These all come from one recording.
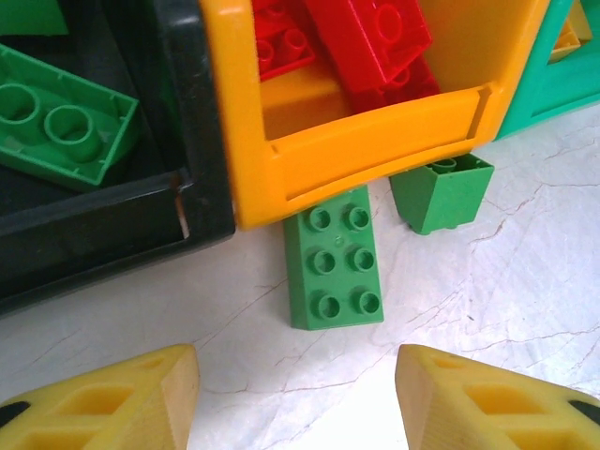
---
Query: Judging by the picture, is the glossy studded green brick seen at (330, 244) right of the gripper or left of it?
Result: Right.
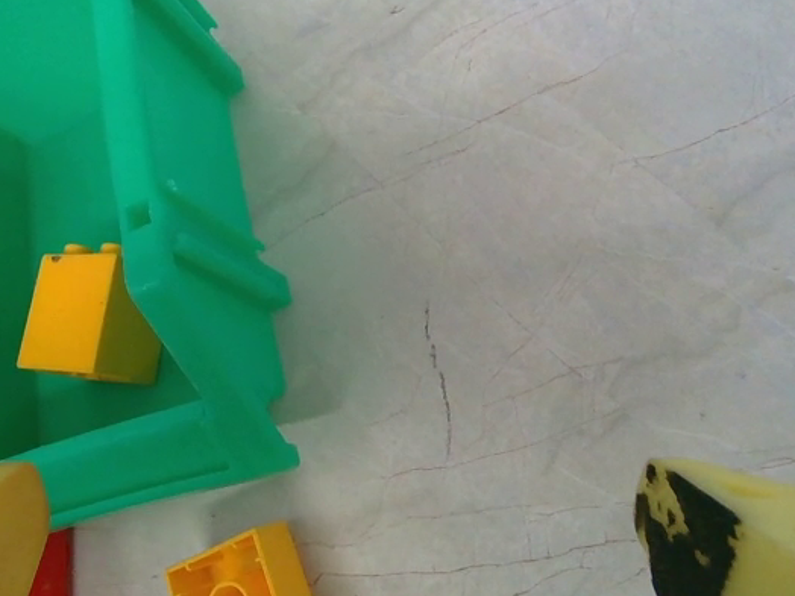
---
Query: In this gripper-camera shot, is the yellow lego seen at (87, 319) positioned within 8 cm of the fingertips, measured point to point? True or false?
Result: False.
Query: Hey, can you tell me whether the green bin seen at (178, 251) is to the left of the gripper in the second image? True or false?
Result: True.
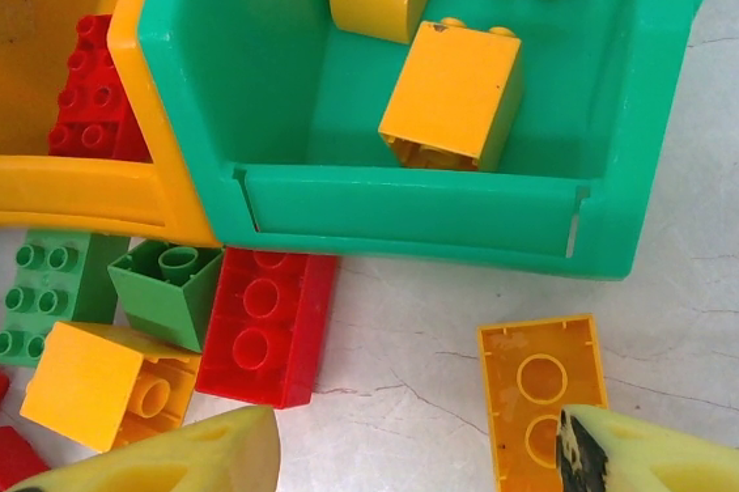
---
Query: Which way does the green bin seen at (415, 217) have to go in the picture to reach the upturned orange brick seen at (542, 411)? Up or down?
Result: Down.
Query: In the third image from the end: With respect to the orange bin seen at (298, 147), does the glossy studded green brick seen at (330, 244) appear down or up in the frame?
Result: Down.
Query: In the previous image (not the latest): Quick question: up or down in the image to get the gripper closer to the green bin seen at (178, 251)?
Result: Up.
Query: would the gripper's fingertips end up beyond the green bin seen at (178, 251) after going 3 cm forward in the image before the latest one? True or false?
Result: False.
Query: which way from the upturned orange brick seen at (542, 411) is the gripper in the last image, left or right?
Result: Left.
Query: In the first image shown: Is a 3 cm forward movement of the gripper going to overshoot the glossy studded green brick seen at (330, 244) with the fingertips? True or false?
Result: False.
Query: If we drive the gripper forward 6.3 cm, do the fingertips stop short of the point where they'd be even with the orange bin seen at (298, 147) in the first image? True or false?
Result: False.
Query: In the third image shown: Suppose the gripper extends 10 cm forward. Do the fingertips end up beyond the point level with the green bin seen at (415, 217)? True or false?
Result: True.
